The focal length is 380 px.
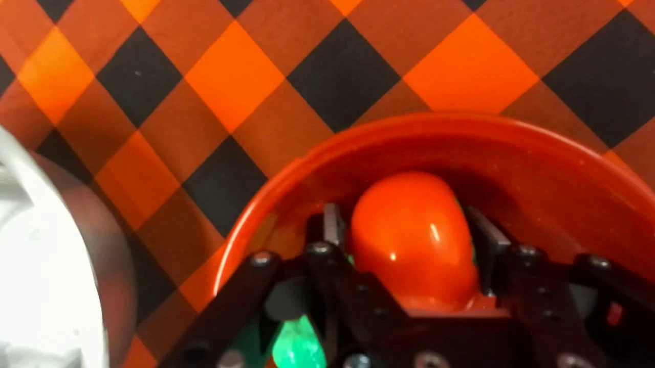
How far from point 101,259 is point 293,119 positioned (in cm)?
10.1

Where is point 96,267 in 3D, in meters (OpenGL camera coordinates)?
(-0.084, -0.030, -0.137)

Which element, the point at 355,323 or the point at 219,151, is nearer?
the point at 355,323

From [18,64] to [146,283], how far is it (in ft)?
0.489

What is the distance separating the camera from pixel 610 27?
0.488 ft

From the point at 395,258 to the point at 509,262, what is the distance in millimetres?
37

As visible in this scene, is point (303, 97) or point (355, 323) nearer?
point (355, 323)

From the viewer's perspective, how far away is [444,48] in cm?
16.4

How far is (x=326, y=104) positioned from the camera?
179mm

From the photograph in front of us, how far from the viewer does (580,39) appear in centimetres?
15.2

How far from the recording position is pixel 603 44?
0.150 metres

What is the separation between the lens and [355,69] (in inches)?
6.85

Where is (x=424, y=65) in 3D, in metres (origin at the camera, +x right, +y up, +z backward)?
(0.043, 0.053, -0.167)

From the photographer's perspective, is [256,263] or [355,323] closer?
[355,323]

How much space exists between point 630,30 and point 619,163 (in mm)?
52

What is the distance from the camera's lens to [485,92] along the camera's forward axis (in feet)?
0.530

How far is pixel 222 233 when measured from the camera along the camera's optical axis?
0.197 metres

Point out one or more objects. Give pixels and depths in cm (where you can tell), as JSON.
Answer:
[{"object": "silver bowl", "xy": [61, 240], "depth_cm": 13.1}, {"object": "red bowl", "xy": [537, 168]}, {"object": "red toy tomato", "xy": [410, 229], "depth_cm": 13.3}]
